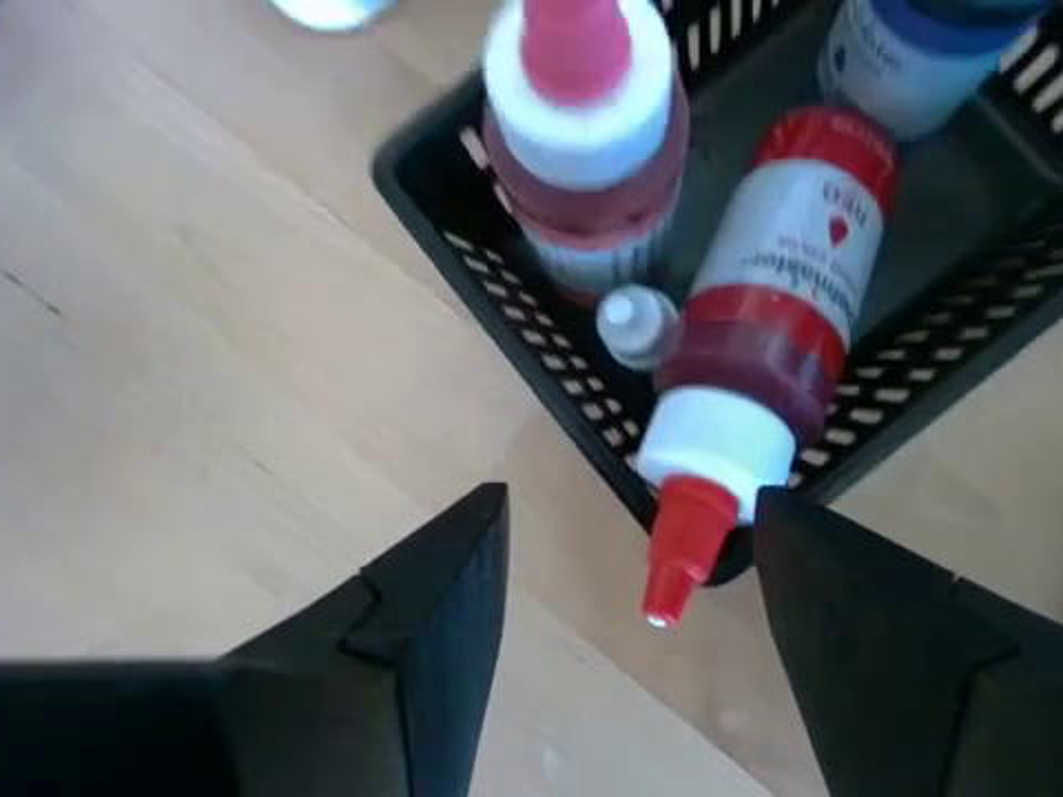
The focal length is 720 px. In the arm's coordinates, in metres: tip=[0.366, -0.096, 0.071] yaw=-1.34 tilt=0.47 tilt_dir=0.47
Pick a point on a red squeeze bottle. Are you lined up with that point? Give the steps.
Red squeeze bottle: pixel (776, 288)
Where the gripper would land: (644, 506)
Offset right in the image: about 0.025 m
Offset up in the image: about 0.042 m
Image right, in the arm's axes = (cos(yaw), sin(yaw)) = (cos(-1.34), sin(-1.34)) = (0.229, -0.973)
Image up, in the arm's axes = (-sin(yaw), cos(yaw)) = (0.973, 0.229)
Move = offset right * image right + offset up * image up = 0.025 * (0.229, -0.973) + 0.042 * (0.973, 0.229) = (0.047, -0.015) m
New position = tip + move = (0.366, -0.096) + (0.047, -0.015) = (0.413, -0.111) m
Length of the move = sqrt(0.047^2 + (-0.015)^2) = 0.049 m
Lined up (within 0.02 m)? 0.049 >= 0.02, so no
